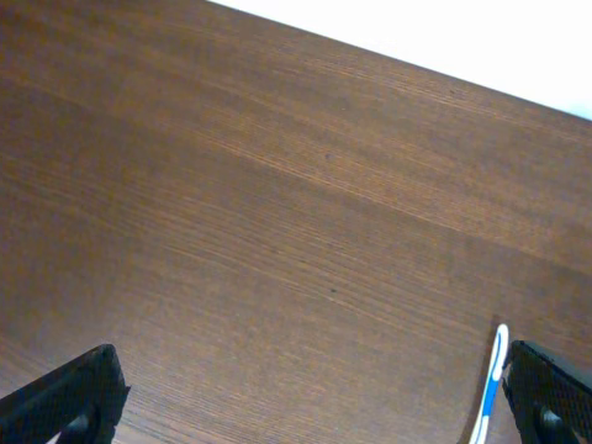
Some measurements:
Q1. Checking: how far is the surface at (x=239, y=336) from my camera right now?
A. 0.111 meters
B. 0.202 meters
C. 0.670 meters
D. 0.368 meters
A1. D.

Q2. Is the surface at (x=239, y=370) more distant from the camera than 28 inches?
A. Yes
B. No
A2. B.

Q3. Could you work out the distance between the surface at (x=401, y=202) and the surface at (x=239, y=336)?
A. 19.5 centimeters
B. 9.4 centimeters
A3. A.

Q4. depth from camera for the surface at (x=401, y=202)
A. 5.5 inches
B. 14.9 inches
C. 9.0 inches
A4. B.

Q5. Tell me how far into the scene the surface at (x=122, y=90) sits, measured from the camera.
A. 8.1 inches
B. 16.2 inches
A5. B.

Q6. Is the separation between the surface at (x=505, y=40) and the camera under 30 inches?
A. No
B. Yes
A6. B.

